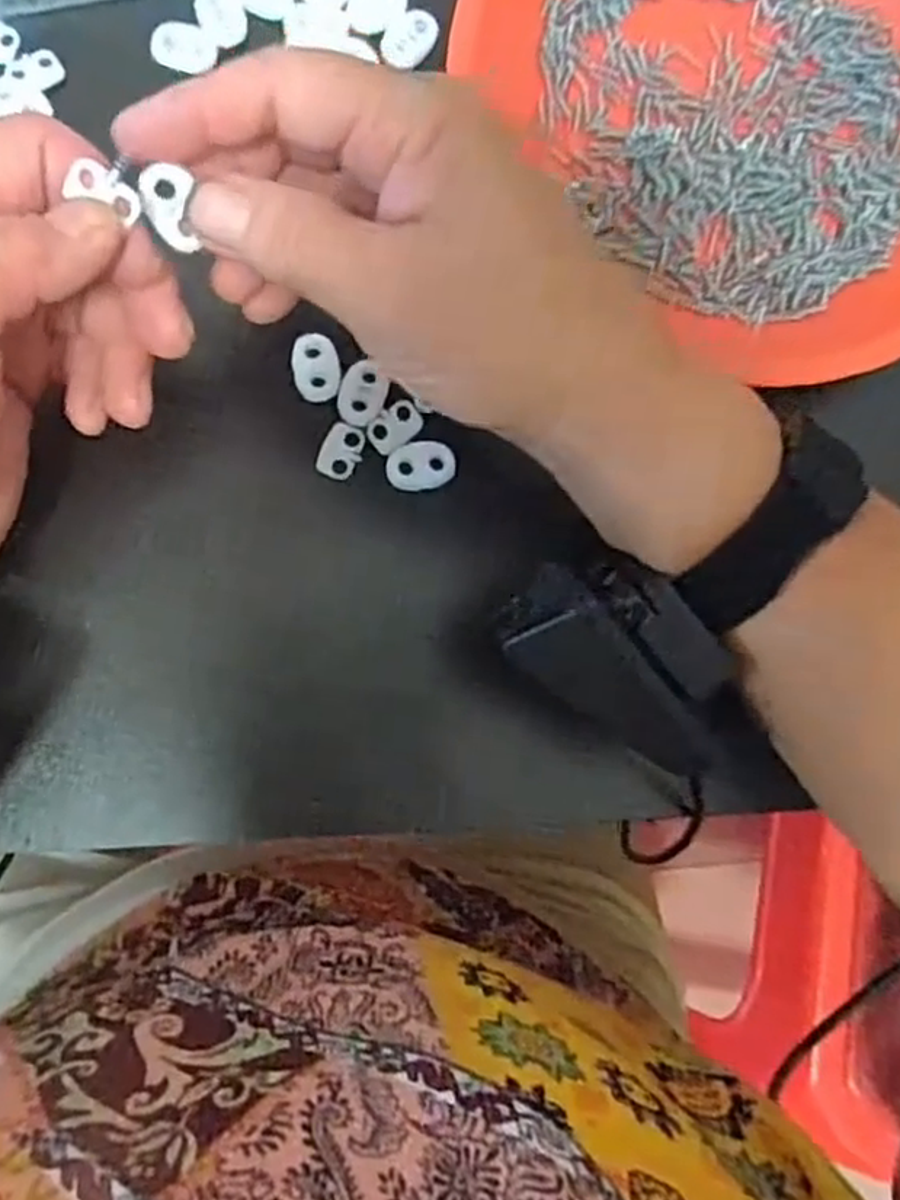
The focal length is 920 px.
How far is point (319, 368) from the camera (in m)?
0.301
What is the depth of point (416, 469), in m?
0.301
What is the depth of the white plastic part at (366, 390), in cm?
30.4
